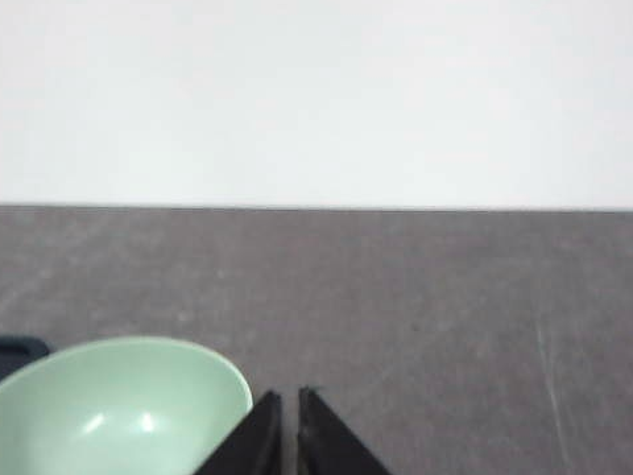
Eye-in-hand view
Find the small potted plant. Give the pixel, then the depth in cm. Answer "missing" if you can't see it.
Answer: missing
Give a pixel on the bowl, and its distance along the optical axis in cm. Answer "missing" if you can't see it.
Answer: (98, 442), 33.7 cm
